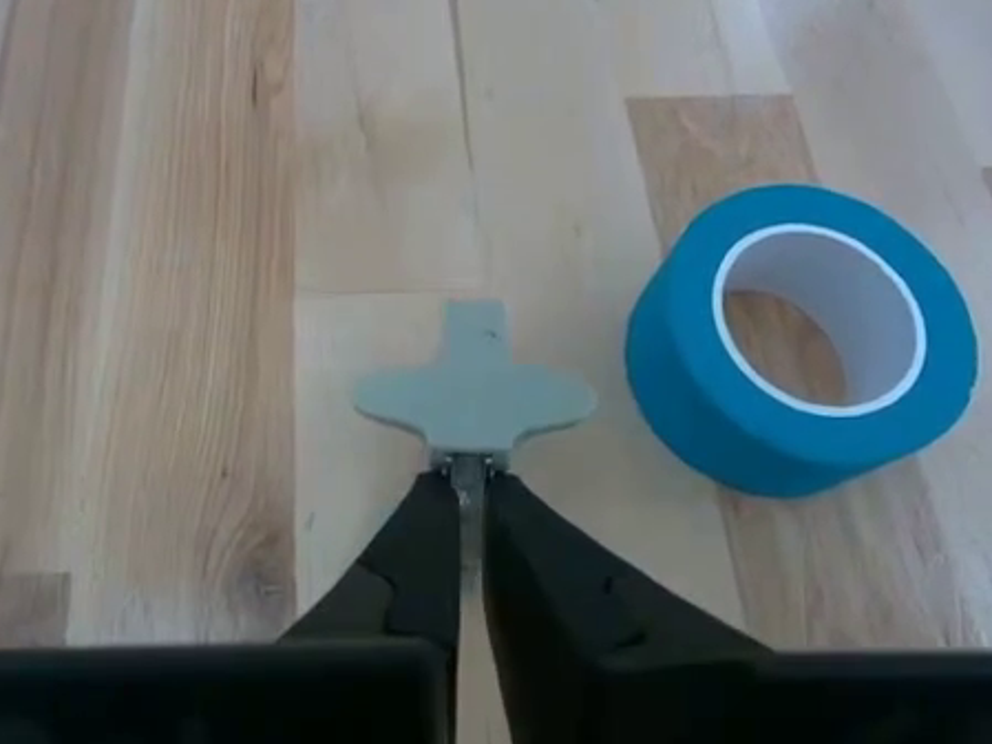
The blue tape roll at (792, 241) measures 6.6 cm across.
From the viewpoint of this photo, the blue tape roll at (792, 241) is 15.0 cm away.
